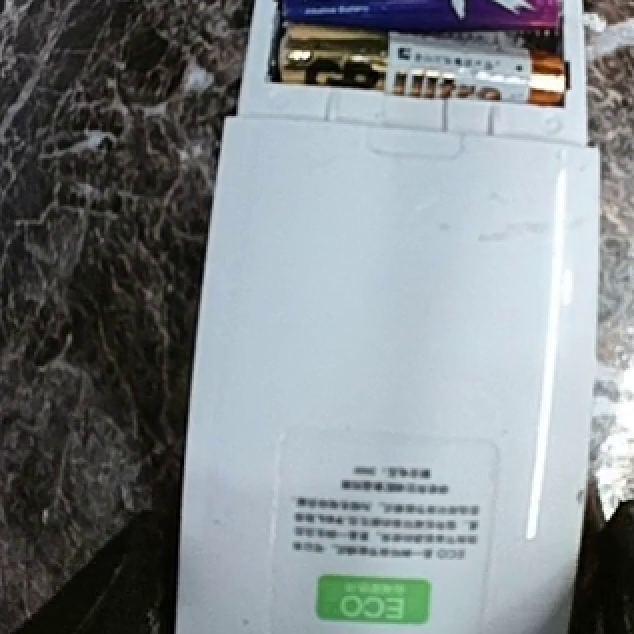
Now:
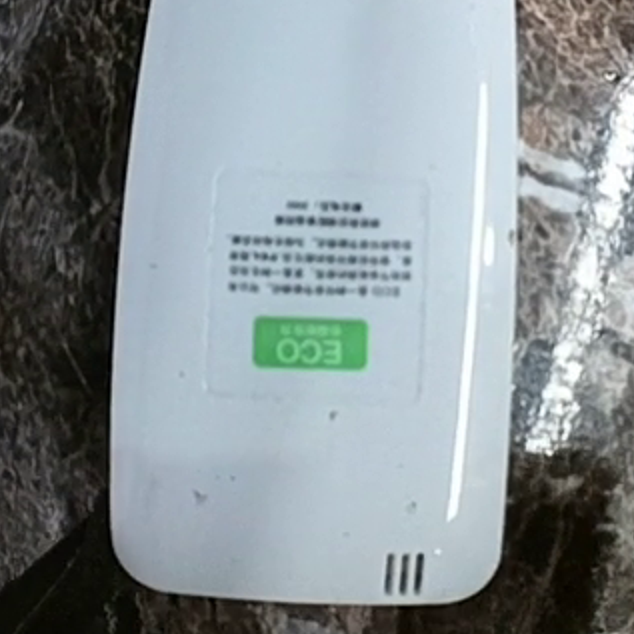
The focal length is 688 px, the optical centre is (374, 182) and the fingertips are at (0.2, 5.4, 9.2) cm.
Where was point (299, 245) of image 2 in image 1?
[365, 509]
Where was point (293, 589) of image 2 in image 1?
out of view
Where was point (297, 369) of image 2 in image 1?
[359, 622]
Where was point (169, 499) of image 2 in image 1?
out of view
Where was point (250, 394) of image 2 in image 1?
out of view
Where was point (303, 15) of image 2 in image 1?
[369, 264]
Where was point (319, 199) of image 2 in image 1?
[386, 464]
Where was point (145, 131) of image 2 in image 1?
[206, 384]
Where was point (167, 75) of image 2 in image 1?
[229, 328]
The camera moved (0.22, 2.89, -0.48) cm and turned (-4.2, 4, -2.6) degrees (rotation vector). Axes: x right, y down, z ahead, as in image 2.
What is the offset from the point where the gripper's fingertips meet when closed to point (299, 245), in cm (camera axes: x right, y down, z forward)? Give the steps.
Same point in image 1: (365, 509)
Lens distortion: too large to triangulate
Depth by eye ≈ 8.9 cm
Right of the camera = (x − centre x) × depth ÷ focal length = (299 − 374) × 8.9 ÷ 688 = -1.0 cm
Down from the camera = (y − centre y) × depth ÷ focal length = (245 − 182) × 8.9 ÷ 688 = 0.8 cm
From the fingertips = (right, down, depth) − fingertips = (-1.0, 0.8, 8.9) − (0.2, 5.4, 9.2) = (-1.2, -4.6, -0.3) cm
Between the fingers? no
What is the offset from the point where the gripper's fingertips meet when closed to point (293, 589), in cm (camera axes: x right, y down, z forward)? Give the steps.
Same point in image 1: out of view, so can't triangulate
Depth by eye ≈ 8.1 cm
Right of the camera ≈ -1.1 cm
Down from the camera ≈ 5.5 cm
From the fingertips = (right, down, depth) − fingertips = (-1.1, 5.5, 8.1) − (0.2, 5.4, 9.2) = (-1.3, 0.1, -1.1) cm
Between the fingers? yes
